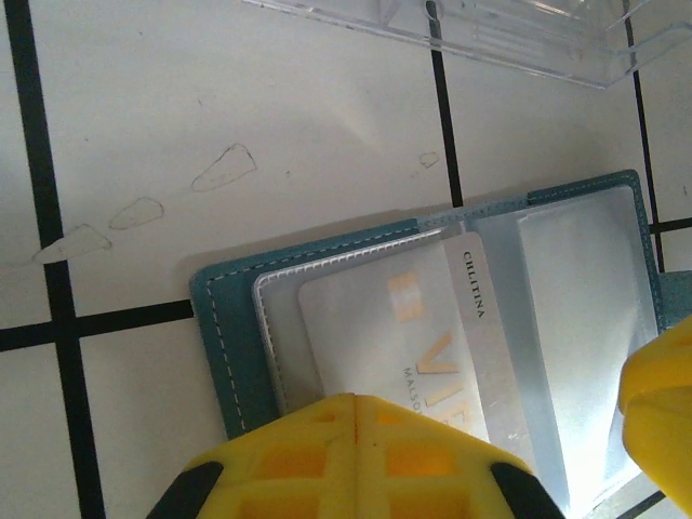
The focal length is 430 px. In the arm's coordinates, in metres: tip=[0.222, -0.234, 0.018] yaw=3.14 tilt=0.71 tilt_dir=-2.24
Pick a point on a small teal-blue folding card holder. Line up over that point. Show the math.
Small teal-blue folding card holder: pixel (217, 325)
Spot straight below the gripper: (328, 406)
Gap right in the picture ≈ -0.027 m
Gap up in the picture ≈ 0.020 m
Picture right, in the arm's axes = (cos(yaw), sin(yaw)) = (cos(3.14), sin(3.14)) = (-1.000, 0.002)
Picture up, in the arm's axes = (-sin(yaw), cos(yaw)) = (-0.002, -1.000)
Move = gap right × picture right + gap up × picture up = -0.027 × (-1.000, 0.002) + 0.020 × (-0.002, -1.000) = (0.027, -0.020) m
New position = tip + move = (0.222, -0.234) + (0.027, -0.020) = (0.249, -0.254) m
Length of the move = √(0.027² + (-0.020)²) = 0.034 m
Lined up to begin with (within 0.02 m)? 0.034 ≥ 0.02, so no
